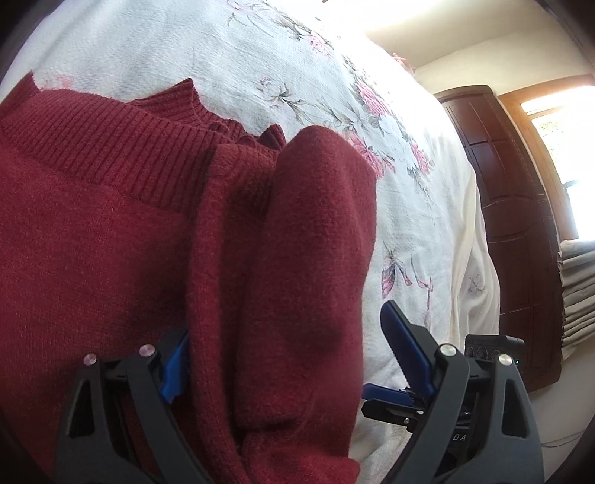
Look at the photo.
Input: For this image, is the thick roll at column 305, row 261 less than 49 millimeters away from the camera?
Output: no
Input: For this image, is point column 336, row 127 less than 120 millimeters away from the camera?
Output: no
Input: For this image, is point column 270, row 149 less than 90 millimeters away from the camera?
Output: no
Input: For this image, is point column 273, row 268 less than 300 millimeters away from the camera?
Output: yes
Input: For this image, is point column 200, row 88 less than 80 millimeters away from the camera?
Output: no
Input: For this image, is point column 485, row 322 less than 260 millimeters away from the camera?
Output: no
